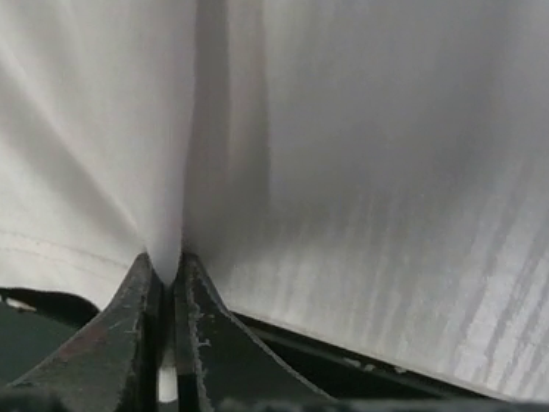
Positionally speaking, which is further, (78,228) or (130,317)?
(78,228)

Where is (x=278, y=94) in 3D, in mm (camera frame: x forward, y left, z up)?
(111, 0, 19)

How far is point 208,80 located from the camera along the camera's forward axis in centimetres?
11.3

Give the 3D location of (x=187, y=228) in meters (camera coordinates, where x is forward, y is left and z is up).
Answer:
(0.137, 0.019, -0.005)

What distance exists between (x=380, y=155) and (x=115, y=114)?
5.2 centimetres

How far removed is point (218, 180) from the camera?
0.414 feet

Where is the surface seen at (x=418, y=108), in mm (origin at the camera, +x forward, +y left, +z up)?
(106, -23, 16)

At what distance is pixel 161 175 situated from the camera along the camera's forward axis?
12.9 centimetres

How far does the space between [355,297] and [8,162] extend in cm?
8.3

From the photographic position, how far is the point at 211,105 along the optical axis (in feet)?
0.38

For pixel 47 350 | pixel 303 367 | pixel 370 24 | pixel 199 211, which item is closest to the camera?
pixel 370 24

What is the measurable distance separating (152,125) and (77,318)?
76mm

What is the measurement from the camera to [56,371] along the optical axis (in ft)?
0.26

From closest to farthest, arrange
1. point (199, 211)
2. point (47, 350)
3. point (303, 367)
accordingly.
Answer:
1. point (199, 211)
2. point (303, 367)
3. point (47, 350)

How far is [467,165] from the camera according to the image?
11.0cm

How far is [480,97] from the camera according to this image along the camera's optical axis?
102 mm

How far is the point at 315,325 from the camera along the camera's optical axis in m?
0.14

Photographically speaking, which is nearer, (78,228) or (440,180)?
(440,180)

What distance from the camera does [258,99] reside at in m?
0.11

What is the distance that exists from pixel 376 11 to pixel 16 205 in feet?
0.32

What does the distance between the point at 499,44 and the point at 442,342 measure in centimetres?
6.5

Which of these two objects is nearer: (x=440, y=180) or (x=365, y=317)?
(x=440, y=180)

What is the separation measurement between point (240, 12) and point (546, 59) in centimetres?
4.6
